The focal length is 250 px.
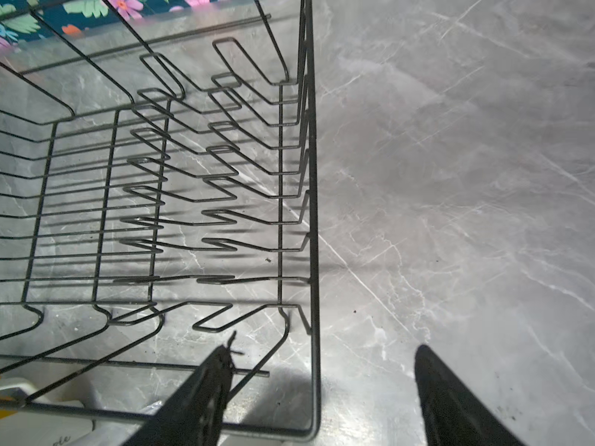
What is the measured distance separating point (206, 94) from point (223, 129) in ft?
0.204

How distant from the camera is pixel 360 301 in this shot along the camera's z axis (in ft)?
0.793

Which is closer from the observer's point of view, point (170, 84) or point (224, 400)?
point (224, 400)

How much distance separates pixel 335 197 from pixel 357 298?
0.100 metres

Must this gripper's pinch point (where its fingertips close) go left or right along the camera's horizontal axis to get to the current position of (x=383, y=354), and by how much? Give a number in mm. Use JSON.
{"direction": "right", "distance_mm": 73}

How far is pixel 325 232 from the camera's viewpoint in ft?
0.860

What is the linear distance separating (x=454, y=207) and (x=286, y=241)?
0.561ft

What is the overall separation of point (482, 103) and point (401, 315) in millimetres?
214

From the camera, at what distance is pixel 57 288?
14.01 inches

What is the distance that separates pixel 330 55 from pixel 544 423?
39.0 centimetres

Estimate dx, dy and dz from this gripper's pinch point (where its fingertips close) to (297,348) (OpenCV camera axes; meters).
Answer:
(-0.006, 0.069, 0.158)

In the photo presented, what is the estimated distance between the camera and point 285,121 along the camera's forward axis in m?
0.295

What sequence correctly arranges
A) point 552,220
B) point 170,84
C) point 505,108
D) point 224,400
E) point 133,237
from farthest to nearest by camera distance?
point 170,84 → point 133,237 → point 505,108 → point 552,220 → point 224,400

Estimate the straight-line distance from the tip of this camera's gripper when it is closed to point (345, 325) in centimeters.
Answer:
15.9

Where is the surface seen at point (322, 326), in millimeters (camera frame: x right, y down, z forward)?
(27, 96, 249)

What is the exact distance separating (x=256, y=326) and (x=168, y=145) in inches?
9.54

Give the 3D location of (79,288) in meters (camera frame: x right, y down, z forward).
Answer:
(-0.273, 0.077, 0.345)

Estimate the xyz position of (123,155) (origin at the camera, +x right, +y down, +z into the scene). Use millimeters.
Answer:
(-234, -86, 360)

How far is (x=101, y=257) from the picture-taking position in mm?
340

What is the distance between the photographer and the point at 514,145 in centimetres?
22.0

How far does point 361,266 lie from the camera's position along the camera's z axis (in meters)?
0.246

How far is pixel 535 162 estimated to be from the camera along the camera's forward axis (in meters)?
0.213

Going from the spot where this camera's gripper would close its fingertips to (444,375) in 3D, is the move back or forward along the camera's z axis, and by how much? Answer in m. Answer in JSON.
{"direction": "back", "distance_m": 0.023}

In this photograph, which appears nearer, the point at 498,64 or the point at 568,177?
the point at 568,177

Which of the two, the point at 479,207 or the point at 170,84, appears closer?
the point at 479,207

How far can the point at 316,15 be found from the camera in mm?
306

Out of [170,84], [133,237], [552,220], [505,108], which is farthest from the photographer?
[170,84]
